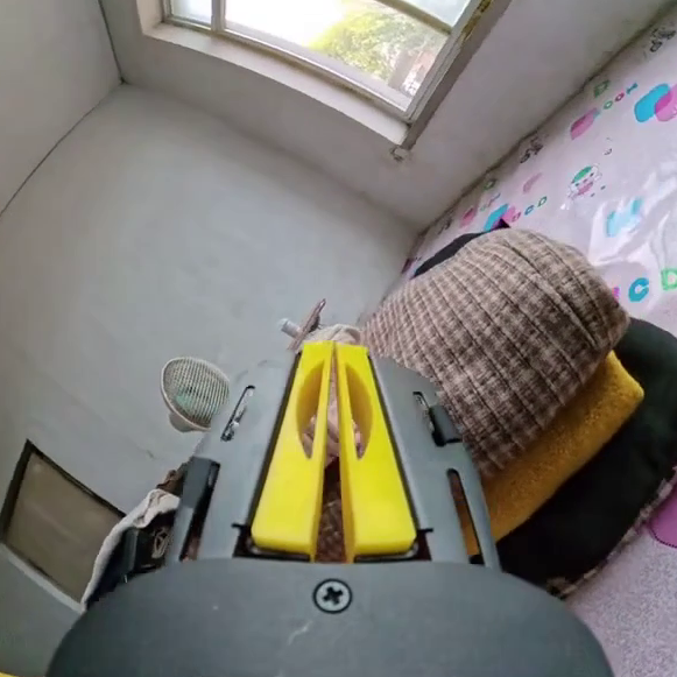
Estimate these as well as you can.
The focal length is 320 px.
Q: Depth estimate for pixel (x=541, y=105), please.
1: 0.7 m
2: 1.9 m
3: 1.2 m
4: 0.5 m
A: 3
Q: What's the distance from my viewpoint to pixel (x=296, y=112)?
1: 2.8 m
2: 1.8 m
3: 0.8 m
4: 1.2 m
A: 2
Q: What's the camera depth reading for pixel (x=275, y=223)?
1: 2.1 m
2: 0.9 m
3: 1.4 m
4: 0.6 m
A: 1
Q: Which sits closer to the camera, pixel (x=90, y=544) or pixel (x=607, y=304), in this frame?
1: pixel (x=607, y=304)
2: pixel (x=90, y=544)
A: 1
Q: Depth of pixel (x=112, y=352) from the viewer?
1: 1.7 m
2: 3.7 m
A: 1
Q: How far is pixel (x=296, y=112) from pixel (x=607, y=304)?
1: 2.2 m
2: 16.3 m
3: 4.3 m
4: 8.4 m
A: 1
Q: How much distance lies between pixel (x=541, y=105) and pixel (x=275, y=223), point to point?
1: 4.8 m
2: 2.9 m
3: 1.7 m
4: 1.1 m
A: 3
